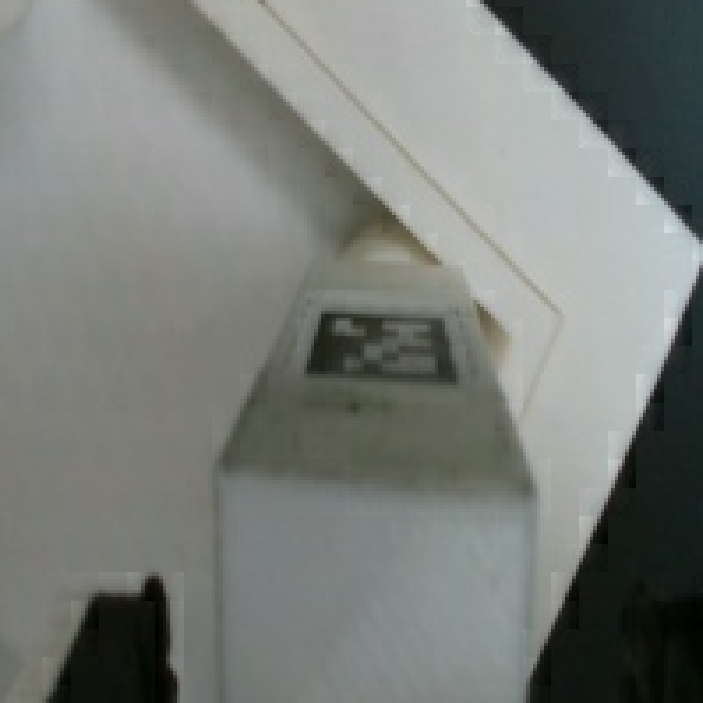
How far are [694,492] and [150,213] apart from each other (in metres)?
0.146

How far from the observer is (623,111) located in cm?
13.3

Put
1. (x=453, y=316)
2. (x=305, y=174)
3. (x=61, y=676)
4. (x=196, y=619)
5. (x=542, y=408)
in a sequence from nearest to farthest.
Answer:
1. (x=61, y=676)
2. (x=453, y=316)
3. (x=542, y=408)
4. (x=305, y=174)
5. (x=196, y=619)

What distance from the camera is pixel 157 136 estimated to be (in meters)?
0.139

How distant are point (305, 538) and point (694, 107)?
12.2 centimetres

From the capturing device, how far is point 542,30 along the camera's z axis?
0.431ft

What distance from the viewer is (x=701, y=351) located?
13.9cm

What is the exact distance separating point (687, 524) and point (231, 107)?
0.132 m

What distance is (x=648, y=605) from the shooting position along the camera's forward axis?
7.9 centimetres

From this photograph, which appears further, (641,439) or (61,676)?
(641,439)

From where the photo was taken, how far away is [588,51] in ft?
0.431

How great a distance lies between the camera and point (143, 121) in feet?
0.456

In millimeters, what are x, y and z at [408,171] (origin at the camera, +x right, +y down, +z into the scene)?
(11, -20, 111)

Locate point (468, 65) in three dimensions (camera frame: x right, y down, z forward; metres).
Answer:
(0.023, -0.031, 0.107)

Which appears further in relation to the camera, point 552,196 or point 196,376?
point 196,376

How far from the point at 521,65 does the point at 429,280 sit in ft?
0.095

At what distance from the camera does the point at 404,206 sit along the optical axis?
0.112m

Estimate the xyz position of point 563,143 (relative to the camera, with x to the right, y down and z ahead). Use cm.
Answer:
(4.1, -2.3, 10.8)

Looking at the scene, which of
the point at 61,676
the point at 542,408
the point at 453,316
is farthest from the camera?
the point at 542,408

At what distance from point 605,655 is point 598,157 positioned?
0.085m

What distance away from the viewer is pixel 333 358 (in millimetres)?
78

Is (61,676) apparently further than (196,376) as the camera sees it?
No

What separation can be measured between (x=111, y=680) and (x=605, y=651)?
0.434ft
